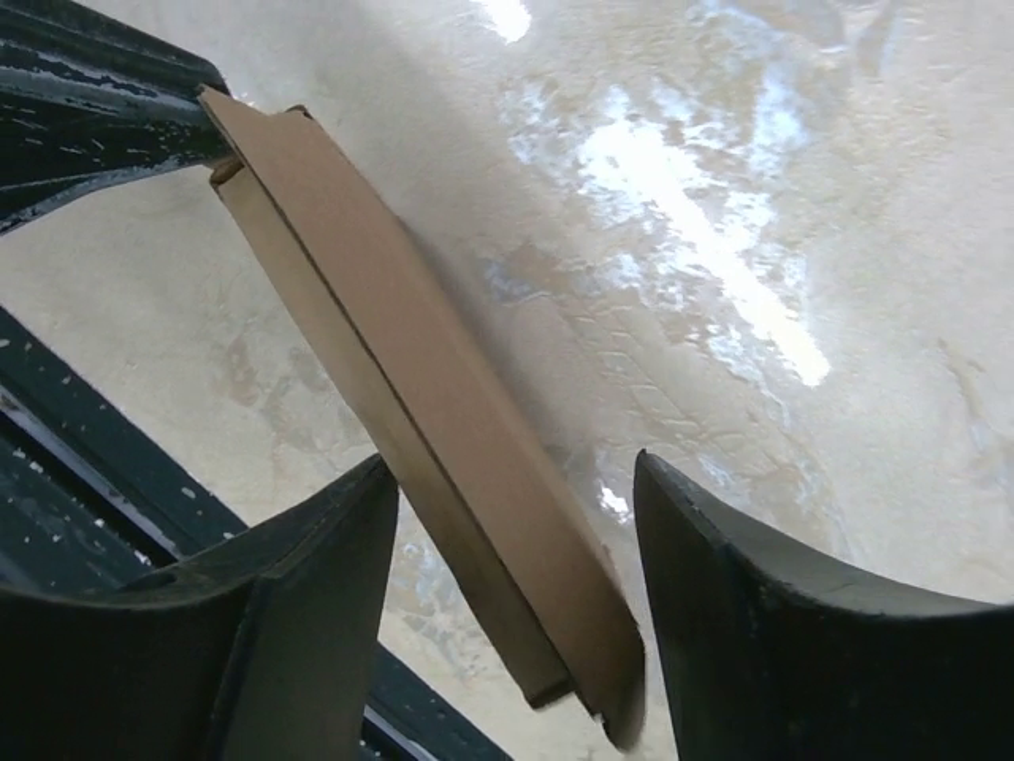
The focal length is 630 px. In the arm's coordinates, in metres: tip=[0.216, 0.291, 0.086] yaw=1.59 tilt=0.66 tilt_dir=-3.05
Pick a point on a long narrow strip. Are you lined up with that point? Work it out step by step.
Long narrow strip: at (398, 351)
Going straight down, the gripper lands at: (513, 465)
Offset right in the image: about -0.020 m
Offset up in the image: about 0.031 m
Image right, in the arm's axes = (cos(yaw), sin(yaw)) = (cos(1.59), sin(1.59)) = (-0.019, 1.000)
Image up, in the arm's axes = (-sin(yaw), cos(yaw)) = (-1.000, -0.019)
Move = offset right * image right + offset up * image up = -0.020 * (-0.019, 1.000) + 0.031 * (-1.000, -0.019) = (-0.031, -0.021) m
Target = tip + move = (0.216, 0.291) + (-0.031, -0.021) = (0.185, 0.270) m
Length of the move = sqrt((-0.031)^2 + (-0.021)^2) = 0.037 m
Lined up (within 0.02 m)? 0.037 >= 0.02, so no
